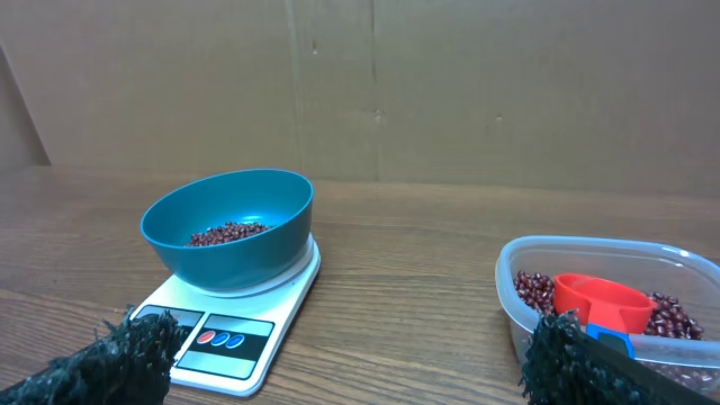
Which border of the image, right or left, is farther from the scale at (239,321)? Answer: right
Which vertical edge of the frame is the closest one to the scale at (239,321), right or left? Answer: left
